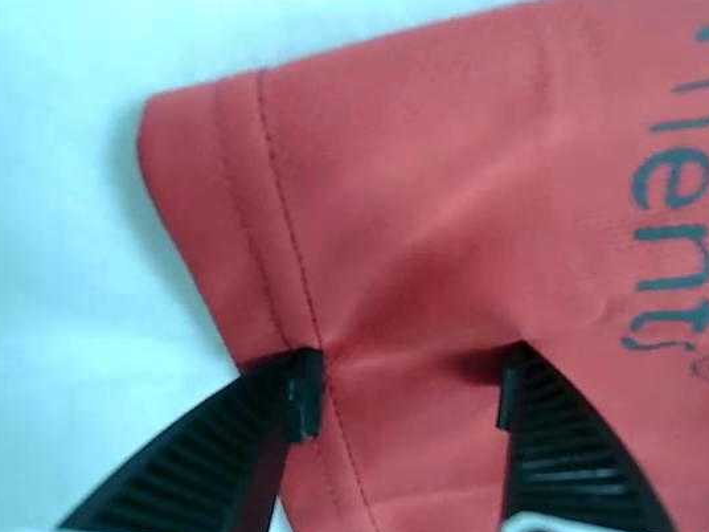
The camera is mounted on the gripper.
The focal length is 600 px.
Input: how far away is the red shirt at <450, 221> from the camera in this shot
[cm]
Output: 11.5 centimeters.
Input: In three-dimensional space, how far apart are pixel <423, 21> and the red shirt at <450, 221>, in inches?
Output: Approximately 1.4 inches.
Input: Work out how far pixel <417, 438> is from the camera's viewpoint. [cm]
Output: Looks like 14.5 centimeters.
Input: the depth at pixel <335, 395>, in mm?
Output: About 138 millimeters from the camera.
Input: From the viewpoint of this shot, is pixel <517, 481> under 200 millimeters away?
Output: Yes.
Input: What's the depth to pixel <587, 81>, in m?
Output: Maybe 0.102 meters.
